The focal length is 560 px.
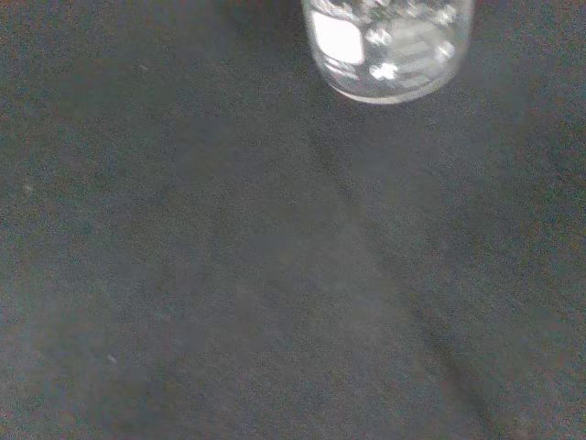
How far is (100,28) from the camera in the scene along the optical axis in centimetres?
23.7

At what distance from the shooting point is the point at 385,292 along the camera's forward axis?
0.142 m

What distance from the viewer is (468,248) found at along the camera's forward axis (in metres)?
0.145

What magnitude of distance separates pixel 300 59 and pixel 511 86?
7.2cm

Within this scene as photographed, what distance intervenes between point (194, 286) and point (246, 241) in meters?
0.019

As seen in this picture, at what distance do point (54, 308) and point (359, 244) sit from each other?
8.7 centimetres

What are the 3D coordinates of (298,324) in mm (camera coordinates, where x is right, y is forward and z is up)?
(1, 141, -26)

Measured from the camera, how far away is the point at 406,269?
14.5cm

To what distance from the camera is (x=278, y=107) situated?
18.9cm

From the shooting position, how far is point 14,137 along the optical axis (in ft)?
0.673

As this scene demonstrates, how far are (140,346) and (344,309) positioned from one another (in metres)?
0.054

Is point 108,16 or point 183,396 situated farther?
point 108,16

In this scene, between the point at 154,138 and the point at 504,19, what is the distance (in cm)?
12.7

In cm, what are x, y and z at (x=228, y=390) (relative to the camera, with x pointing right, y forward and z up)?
(-1.6, 13.5, -4.1)

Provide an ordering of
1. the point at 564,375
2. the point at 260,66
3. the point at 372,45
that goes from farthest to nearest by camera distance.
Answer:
the point at 260,66
the point at 372,45
the point at 564,375

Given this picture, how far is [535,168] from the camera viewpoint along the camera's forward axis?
6.14 inches

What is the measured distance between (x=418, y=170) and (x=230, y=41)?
0.320ft

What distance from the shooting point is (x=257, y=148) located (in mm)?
180

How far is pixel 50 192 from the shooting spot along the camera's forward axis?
0.607 ft

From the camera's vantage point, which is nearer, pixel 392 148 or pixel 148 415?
pixel 148 415

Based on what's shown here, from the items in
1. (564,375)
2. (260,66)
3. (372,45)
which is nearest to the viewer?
(564,375)

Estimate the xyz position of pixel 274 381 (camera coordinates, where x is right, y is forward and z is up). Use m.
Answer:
(-0.005, 0.134, -0.038)

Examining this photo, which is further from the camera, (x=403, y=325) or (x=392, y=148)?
(x=392, y=148)
